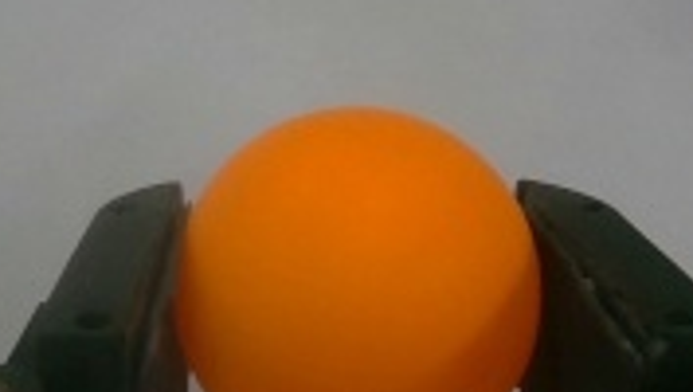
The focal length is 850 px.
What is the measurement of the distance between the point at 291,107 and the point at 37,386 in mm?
116

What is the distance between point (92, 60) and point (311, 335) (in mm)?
118

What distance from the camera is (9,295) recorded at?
0.138m

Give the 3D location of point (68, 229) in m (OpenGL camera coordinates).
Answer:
(-0.050, -0.006, -0.147)

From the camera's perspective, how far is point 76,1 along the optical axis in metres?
0.175

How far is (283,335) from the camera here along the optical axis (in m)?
0.069

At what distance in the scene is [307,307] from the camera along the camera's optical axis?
0.222ft

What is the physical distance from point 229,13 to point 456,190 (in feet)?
0.408

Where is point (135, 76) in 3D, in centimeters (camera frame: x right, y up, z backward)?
(-4.3, 2.4, -16.9)

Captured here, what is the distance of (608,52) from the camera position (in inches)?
8.42

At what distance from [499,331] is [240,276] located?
2.2 cm

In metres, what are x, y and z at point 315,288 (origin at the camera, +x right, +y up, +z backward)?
(-0.003, -0.007, -0.067)

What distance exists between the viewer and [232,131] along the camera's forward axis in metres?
0.169

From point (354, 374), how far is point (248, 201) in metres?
0.017

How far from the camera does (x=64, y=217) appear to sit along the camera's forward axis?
0.486ft

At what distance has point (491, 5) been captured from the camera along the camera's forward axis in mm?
211

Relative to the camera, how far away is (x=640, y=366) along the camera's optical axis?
0.067m
